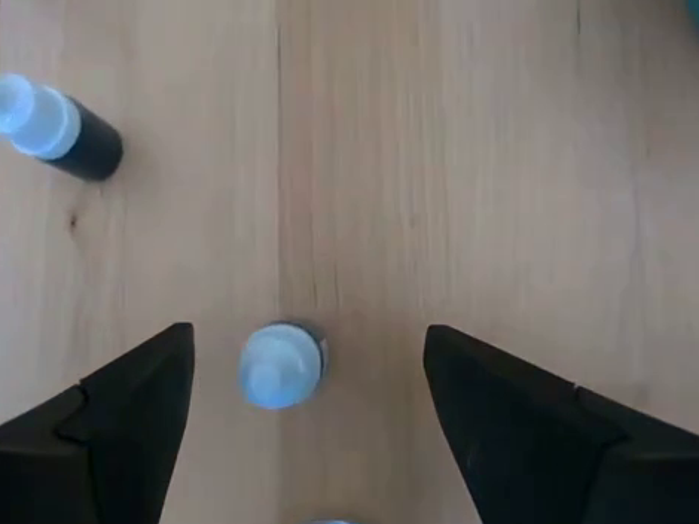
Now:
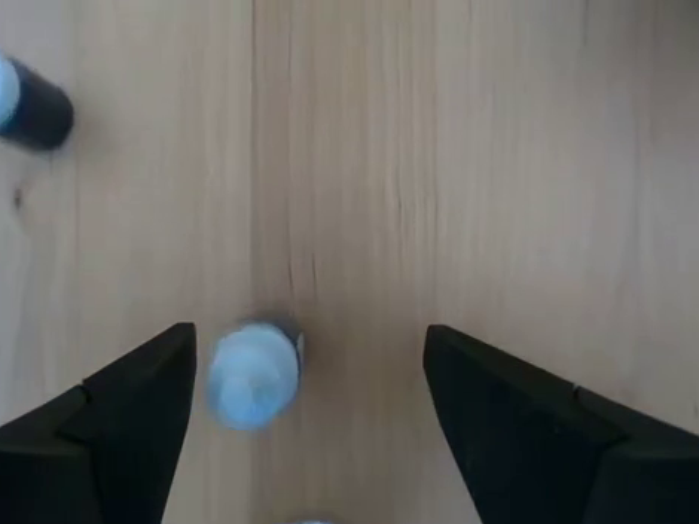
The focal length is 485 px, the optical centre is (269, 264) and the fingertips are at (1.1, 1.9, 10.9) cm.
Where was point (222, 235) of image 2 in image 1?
[252, 251]
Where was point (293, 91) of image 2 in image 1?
[315, 118]
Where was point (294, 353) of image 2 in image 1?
[318, 350]
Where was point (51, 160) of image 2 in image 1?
[102, 188]
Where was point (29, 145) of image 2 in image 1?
[85, 175]
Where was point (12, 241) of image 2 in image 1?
[67, 259]
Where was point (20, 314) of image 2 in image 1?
[72, 324]
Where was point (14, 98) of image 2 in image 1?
[75, 134]
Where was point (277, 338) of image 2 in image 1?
[302, 335]
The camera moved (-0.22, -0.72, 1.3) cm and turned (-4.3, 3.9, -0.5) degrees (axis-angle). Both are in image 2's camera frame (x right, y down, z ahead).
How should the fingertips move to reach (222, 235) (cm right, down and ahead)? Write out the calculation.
Match in image 1: (252, 251)
Lens distortion: small
Corrected for the turn = (252, 251) rotated by (4.3, -3.9, 0.5) degrees = (219, 214)
Shift in y = 214 - 235 = -21 px
Pixels from centre = 214 - 264 = -50 px
Depth = (focal length * move down - pixels from centre * move ahead) / shift = (485 * (-0.72) - (-50) * 1.3) / (-21) = (-349.2 - (-65)) / (-21) = -284.2 / (-21) = 13.5 cm
Right of the camera = (x - centre x) * depth / focal length = (222 - 269) * 13.5 / 485 = -1.3 cm
Down from the camera = (y - centre y) * depth / focal length = (235 - 264) * 13.5 / 485 = -0.8 cm
From the fingertips = (right, down, depth) - fingertips = (-1.3, -0.8, 13.5) - (1.1, 1.9, 10.9) = (-2.4, -2.7, 2.6) cm
Would the fingertips close on that exact spot? no
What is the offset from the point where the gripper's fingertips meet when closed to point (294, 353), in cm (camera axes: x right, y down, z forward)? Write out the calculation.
Match in image 1: (318, 350)
Lens distortion: small
Corrected for the turn = (318, 350) rotated by (4.3, -3.9, 0.5) degrees = (284, 313)
Shift in y = 313 - 353 = -40 px
Pixels from centre = 313 - 264 = 49 px
Depth = (focal length * move down - pixels from centre * move ahead) / shift = (485 * (-0.72) - 49 * 1.3) / (-40) = (-349.2 - 63.7) / (-40) = -412.9 / (-40) = 10.3 cm
Right of the camera = (x - centre x) * depth / focal length = (294 - 269) * 10.3 / 485 = 0.5 cm
Down from the camera = (y - centre y) * depth / focal length = (353 - 264) * 10.3 / 485 = 1.9 cm
From the fingertips = (right, down, depth) - fingertips = (0.5, 1.9, 10.3) - (1.1, 1.9, 10.9) = (-0.6, 0.0, -0.6) cm
Would the fingertips close on that exact spot? yes
